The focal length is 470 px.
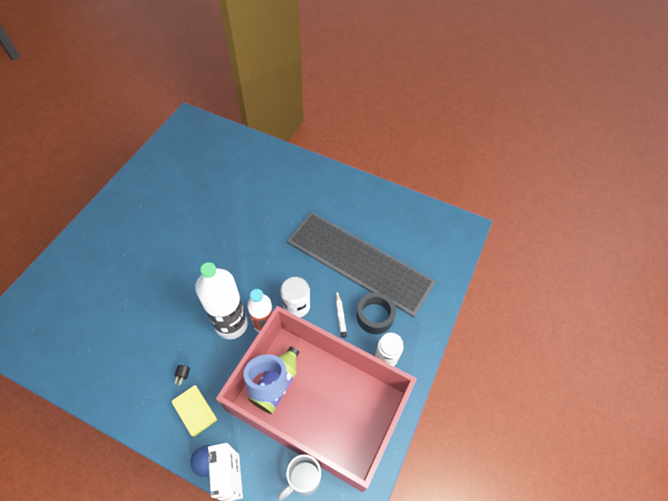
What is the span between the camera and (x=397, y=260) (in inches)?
54.44

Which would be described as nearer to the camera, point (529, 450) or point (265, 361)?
point (265, 361)

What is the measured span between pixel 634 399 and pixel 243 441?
5.624 feet

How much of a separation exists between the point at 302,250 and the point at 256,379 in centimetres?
39.4

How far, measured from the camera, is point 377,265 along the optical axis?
53.95 inches

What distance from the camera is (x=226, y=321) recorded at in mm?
1158

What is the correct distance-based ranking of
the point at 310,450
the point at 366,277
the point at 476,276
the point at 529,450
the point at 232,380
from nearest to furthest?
the point at 310,450, the point at 232,380, the point at 366,277, the point at 529,450, the point at 476,276

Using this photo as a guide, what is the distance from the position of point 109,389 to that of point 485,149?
7.437 feet

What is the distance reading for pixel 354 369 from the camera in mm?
1225

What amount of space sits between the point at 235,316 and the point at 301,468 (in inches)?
15.31

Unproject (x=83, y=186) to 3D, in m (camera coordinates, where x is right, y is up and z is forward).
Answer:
(-1.312, 0.335, 2.479)

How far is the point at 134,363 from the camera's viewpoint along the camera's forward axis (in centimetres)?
122.1

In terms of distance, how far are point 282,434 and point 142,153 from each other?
1060mm

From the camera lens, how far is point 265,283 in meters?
1.349

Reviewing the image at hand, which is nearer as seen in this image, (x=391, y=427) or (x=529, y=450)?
(x=391, y=427)

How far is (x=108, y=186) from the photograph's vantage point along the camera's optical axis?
151.1cm

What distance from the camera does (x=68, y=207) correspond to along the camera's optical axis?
2.408 metres

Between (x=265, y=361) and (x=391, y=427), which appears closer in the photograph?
(x=391, y=427)

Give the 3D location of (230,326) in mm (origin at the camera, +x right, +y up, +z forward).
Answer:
(-262, -193, 1192)

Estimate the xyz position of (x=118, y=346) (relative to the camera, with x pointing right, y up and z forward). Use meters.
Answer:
(-0.566, -0.252, 1.243)

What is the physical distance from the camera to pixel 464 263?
4.595 ft

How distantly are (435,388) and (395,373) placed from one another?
0.961 meters

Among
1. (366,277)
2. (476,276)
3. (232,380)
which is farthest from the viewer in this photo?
(476,276)
